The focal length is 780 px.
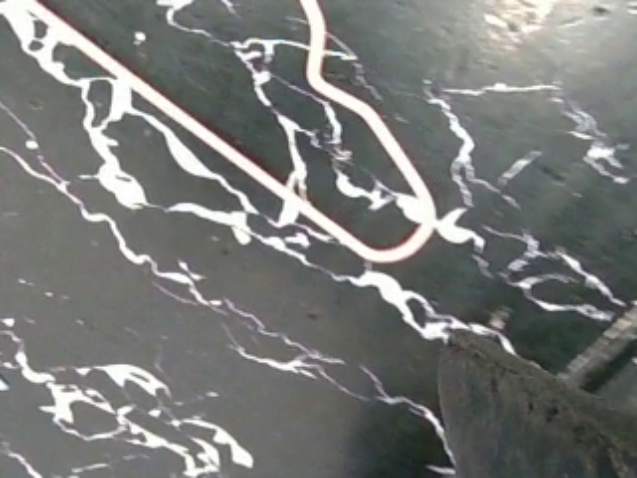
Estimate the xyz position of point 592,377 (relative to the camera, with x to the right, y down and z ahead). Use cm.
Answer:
(10.7, 5.5, 32.4)

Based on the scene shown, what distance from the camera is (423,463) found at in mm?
344

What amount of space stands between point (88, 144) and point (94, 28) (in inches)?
1.72

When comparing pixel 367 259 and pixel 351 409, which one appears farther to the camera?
pixel 351 409

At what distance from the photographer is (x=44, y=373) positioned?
0.334 metres

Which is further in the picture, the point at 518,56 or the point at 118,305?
the point at 118,305

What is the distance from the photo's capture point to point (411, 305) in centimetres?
31.1

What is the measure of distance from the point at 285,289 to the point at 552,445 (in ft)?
0.699

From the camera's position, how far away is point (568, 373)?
32.1 cm

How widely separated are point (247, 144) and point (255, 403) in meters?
0.116

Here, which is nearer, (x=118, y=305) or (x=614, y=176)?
(x=614, y=176)

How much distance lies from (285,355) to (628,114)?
0.155 meters

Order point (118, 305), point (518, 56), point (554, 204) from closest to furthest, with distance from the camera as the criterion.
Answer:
point (518, 56)
point (554, 204)
point (118, 305)

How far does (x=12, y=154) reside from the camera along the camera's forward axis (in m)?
0.290

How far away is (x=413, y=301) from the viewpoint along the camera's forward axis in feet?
1.019

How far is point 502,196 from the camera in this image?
29.1 centimetres

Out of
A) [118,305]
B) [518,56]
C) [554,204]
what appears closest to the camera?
[518,56]

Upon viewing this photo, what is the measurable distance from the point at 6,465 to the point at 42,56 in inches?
7.87

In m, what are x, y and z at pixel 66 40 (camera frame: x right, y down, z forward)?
(-0.090, -0.071, 0.271)

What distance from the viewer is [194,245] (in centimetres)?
30.4

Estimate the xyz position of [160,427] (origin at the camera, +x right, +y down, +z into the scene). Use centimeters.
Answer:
(-7.1, 8.4, 34.3)

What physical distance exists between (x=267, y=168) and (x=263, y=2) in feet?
0.194

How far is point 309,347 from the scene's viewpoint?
1.055 ft
